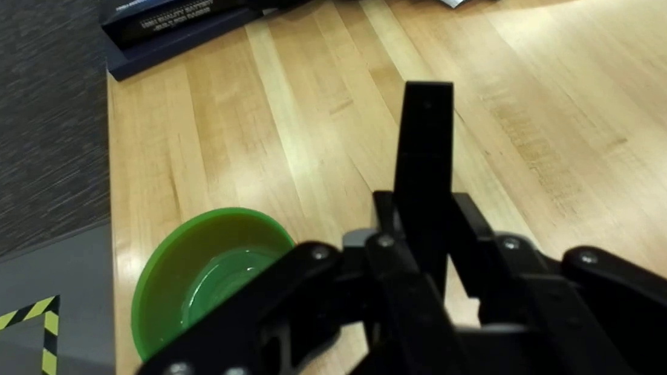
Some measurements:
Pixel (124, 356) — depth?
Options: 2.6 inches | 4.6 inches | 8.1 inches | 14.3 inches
14.3 inches
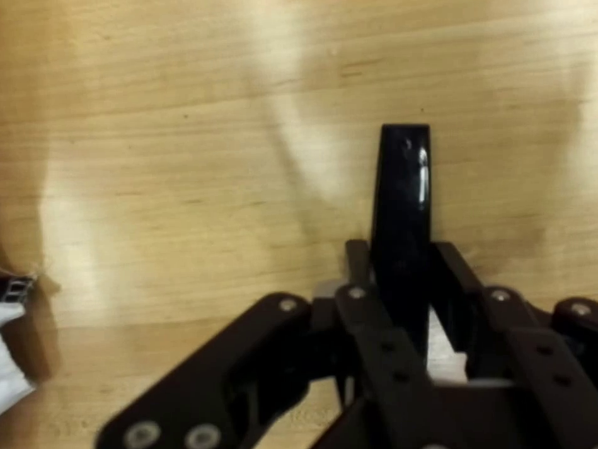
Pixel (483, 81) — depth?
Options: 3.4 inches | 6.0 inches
6.0 inches
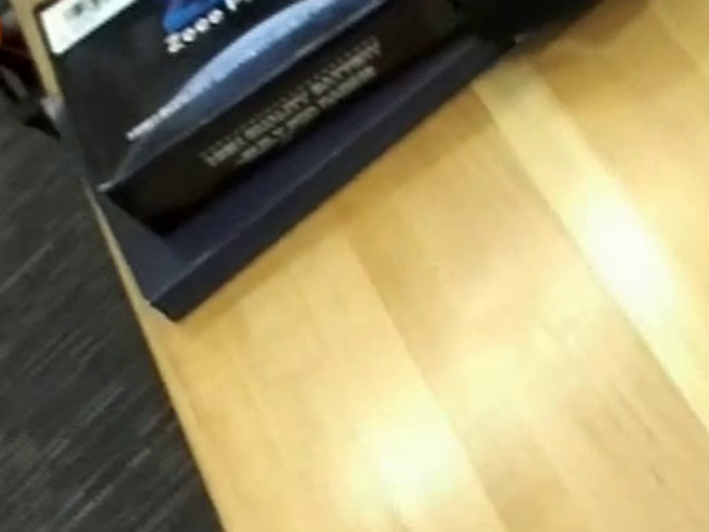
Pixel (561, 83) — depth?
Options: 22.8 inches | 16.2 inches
22.8 inches
